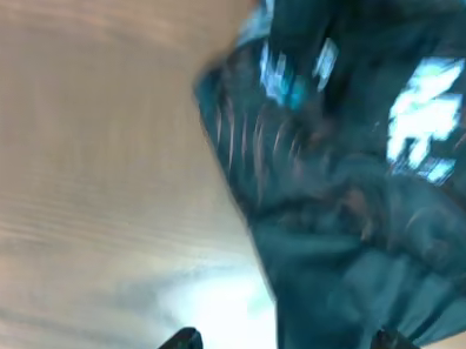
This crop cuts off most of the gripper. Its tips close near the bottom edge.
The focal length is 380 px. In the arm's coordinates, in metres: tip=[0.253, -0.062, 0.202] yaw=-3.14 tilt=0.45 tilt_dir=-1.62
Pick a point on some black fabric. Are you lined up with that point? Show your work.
Black fabric: pixel (398, 253)
Going straight down, the gripper lands at: (279, 253)
Error right in the image ~ 0.097 m
Error up in the image ~ 0.001 m
Image right, in the arm's axes = (cos(yaw), sin(yaw)) = (cos(-3.14), sin(-3.14)) = (-1.000, -0.002)
Image up, in the arm's axes = (-sin(yaw), cos(yaw)) = (0.002, -1.000)
Move = error right * image right + error up * image up = 0.097 * (-1.000, -0.002) + 0.001 * (0.002, -1.000) = (-0.097, -0.001) m
Goal = tip + move = (0.253, -0.062) + (-0.097, -0.001) = (0.156, -0.063) m
Length of the move = sqrt((-0.097)**2 + (-0.001)**2) = 0.097 m
Lined up (within 0.02 m)? 0.097 >= 0.02, so no
